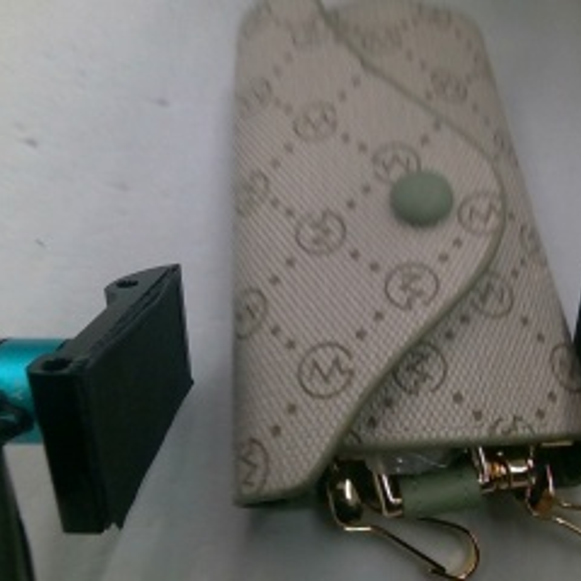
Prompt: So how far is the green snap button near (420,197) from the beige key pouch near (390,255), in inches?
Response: 0.6 in

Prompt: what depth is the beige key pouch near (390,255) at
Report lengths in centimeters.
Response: 10.5 cm

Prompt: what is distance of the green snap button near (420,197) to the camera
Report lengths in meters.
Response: 0.109 m

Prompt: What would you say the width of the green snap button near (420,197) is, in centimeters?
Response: 1.3 cm

